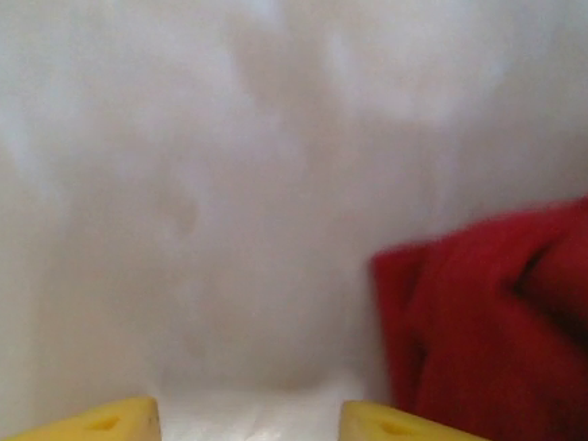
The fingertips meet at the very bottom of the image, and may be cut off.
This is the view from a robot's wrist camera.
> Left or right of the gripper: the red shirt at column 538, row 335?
right
